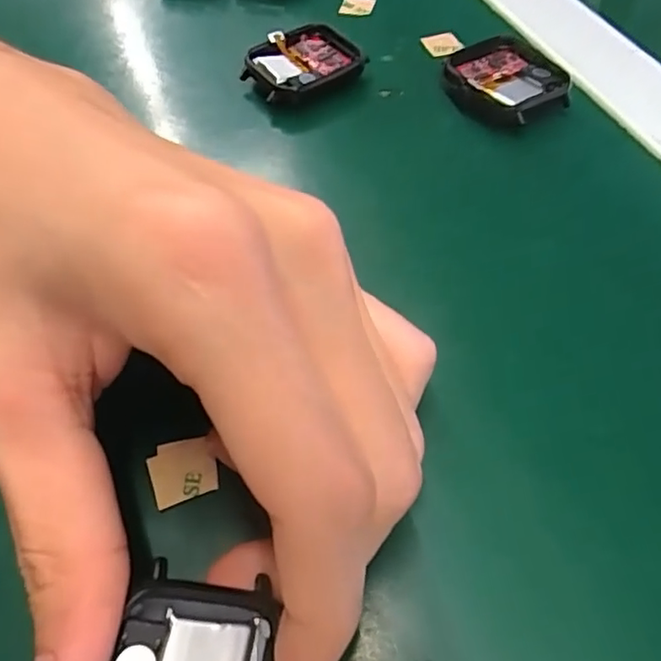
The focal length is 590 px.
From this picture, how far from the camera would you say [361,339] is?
115mm

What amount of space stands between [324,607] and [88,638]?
0.132ft

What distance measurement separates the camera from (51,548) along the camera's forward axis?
0.343 feet

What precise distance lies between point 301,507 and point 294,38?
21.6cm

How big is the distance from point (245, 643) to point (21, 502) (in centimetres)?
5.2

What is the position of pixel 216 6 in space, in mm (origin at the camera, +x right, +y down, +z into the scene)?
(-58, -165, 299)

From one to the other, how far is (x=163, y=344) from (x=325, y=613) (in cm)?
5.5

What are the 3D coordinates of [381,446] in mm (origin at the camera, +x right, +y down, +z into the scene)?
(10, 22, 112)

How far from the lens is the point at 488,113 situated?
225 millimetres

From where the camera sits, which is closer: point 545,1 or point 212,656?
point 212,656

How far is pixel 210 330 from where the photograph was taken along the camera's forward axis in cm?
9.3

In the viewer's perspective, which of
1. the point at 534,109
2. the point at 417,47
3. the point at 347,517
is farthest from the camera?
the point at 417,47

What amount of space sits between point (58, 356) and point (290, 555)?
59 millimetres

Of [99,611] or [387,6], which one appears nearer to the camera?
[99,611]

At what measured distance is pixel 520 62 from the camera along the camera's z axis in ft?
0.782

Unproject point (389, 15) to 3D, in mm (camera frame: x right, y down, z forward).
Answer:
(28, -149, 277)

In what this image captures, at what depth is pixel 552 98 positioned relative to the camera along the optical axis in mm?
224

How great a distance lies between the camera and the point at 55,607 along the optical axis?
102 millimetres

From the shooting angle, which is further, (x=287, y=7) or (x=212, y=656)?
(x=287, y=7)

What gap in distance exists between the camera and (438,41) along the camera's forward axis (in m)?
0.260

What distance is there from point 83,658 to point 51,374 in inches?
1.99

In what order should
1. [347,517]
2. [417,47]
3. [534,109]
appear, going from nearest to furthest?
[347,517] → [534,109] → [417,47]

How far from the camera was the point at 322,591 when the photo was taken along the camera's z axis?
0.332 ft
